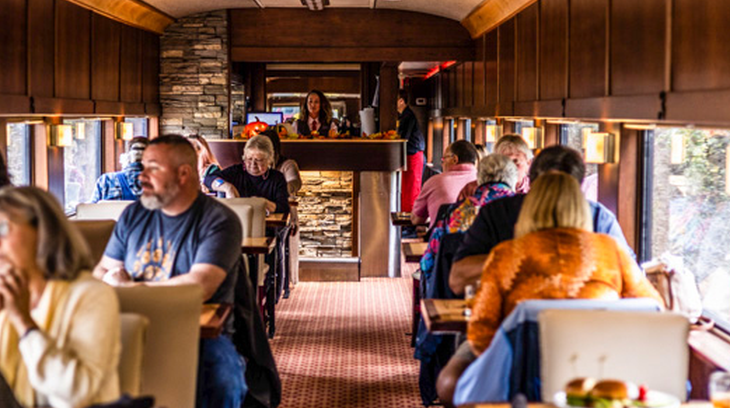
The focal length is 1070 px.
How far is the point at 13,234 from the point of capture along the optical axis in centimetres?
302

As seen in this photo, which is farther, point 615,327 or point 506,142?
point 506,142

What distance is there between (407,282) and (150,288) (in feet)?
24.4

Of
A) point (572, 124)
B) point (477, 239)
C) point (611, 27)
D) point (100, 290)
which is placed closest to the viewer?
point (100, 290)

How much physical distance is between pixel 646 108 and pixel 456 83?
380 inches

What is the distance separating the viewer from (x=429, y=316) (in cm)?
455

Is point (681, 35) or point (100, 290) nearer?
point (100, 290)

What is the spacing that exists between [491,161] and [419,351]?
3.65 feet

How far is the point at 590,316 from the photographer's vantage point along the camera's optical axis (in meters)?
3.48

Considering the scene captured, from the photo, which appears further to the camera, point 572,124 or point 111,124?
point 111,124

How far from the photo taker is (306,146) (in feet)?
36.8

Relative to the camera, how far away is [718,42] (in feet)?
14.6

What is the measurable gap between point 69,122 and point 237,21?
12.1 ft

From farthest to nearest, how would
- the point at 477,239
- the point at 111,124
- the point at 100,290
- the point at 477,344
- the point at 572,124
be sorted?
the point at 111,124
the point at 572,124
the point at 477,239
the point at 477,344
the point at 100,290

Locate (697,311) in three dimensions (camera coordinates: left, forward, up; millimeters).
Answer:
(-1473, 4795, -479)

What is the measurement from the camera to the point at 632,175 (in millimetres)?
6045

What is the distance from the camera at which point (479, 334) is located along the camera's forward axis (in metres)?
4.08

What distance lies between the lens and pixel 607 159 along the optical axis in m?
6.21

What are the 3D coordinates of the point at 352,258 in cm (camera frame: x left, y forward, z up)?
(13, 1116, -57)

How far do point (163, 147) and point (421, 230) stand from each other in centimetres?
411

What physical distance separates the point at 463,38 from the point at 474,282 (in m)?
8.11

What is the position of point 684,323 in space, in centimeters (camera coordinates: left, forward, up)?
(-103, 349, -38)

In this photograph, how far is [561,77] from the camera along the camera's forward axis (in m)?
7.48
